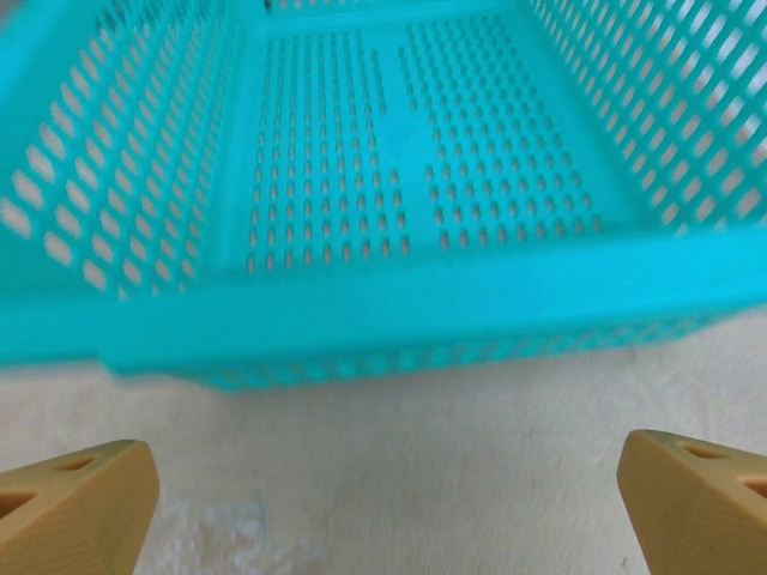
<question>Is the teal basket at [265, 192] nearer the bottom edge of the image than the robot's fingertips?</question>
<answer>No.</answer>
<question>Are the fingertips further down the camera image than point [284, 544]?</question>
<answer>No.</answer>
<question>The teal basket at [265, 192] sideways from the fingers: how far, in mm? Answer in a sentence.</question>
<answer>Measured sideways from the fingers, the position of the teal basket at [265, 192] is 60 mm left.</answer>
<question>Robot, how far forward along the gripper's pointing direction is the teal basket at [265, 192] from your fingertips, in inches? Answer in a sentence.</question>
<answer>The forward distance from the fingertips along the tool axis to the teal basket at [265, 192] is 6.5 in.</answer>
